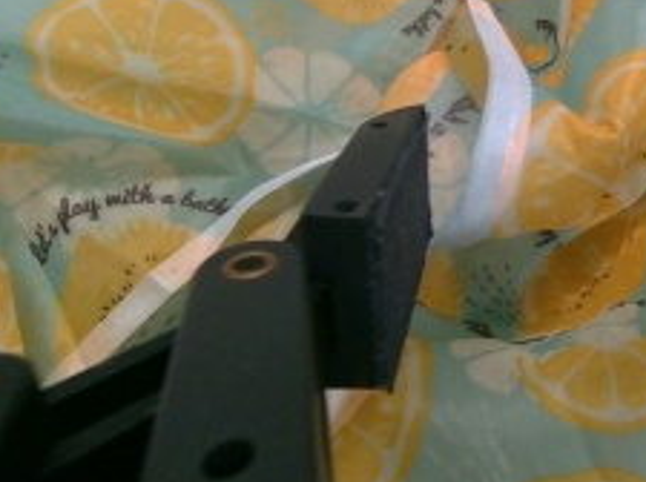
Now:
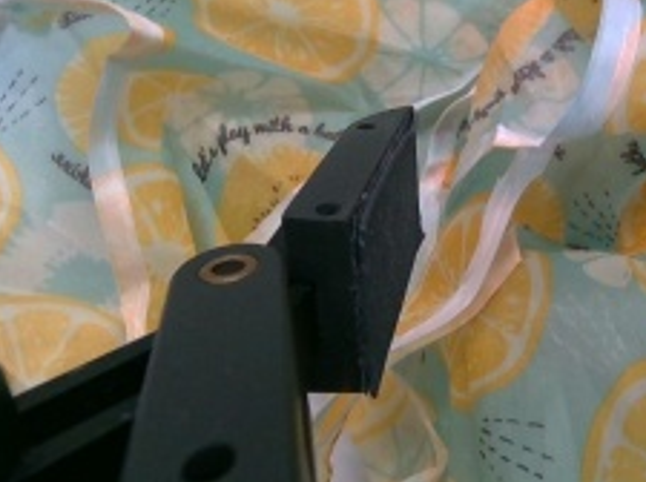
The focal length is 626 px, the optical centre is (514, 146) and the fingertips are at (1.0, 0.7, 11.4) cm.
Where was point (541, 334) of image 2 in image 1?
[416, 449]
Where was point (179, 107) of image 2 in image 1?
[11, 179]
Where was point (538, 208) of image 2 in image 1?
[434, 280]
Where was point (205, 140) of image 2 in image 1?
[43, 216]
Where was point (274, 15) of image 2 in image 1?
[130, 71]
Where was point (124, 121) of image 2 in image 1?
out of view
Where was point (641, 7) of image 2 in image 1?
[531, 93]
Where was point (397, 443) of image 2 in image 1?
out of view
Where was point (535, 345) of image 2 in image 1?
[410, 463]
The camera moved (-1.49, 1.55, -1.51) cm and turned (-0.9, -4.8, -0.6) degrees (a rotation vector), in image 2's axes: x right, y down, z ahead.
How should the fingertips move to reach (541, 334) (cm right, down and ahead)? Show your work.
Same point in image 1: (416, 449)
Lens distortion: small
Corrected for the turn = (416, 449) rotated by (0.9, 4.8, 0.6) degrees = (467, 433)
Disparity in y = 433 - 334 = 99 px
Pixels from centre = 433 - 146 = 287 px
Depth = (focal length × move down - pixels from centre × move ahead) / disparity = (626 × 1.55 - 287 × (-1.51)) / 99 = (970.3 - (-433.37)) / 99 = 1403.67 / 99 = 14.2 cm
Right of the camera = (x - centre x) × depth / focal length = (541 - 514) × 14.2 / 626 = 0.6 cm
Down from the camera = (y - centre y) × depth / focal length = (334 - 146) × 14.2 / 626 = 4.3 cm
From the fingertips = (right, down, depth) - fingertips = (0.6, 4.3, 14.2) - (1.0, 0.7, 11.4) = (-0.4, 3.6, 2.8) cm
If I closed now, would that point be between the fingertips? no
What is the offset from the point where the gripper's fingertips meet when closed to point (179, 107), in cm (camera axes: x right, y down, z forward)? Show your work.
Same point in image 1: (11, 179)
Lens distortion: small
Corrected for the turn = (11, 179) rotated by (0.9, 4.8, 0.6) degrees = (92, 163)
Disparity in x = 92 - 179 = -87 px
Pixels from centre = 92 - 514 = -422 px
Depth = (focal length × move right - pixels from centre × move ahead) / disparity = (626 × (-1.49) - (-422) × (-1.51)) / (-87) = (-932.74 - 637.22) / (-87) = -1569.96 / (-87) = 18.0 cm
Right of the camera = (x - centre x) × depth / focal length = (179 - 514) × 18.0 / 626 = -9.6 cm
Down from the camera = (y - centre y) × depth / focal length = (107 - 146) × 18.0 / 626 = -1.1 cm
From the fingertips = (right, down, depth) - fingertips = (-9.6, -1.1, 18.0) - (1.0, 0.7, 11.4) = (-10.6, -1.8, 6.6) cm
If I closed now, would that point be between the fingertips? no
